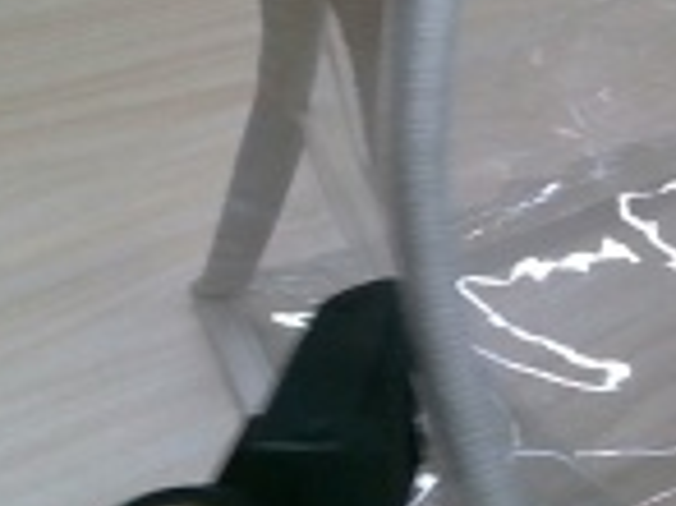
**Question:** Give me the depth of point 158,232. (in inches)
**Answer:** 10.9 inches

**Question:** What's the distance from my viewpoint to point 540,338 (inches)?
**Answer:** 10.3 inches

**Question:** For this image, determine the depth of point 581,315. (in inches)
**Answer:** 10.4 inches

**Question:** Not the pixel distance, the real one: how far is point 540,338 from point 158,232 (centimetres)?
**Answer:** 10.5 centimetres

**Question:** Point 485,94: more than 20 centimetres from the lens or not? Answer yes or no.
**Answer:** Yes

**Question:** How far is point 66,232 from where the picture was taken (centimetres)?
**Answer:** 27.7 centimetres

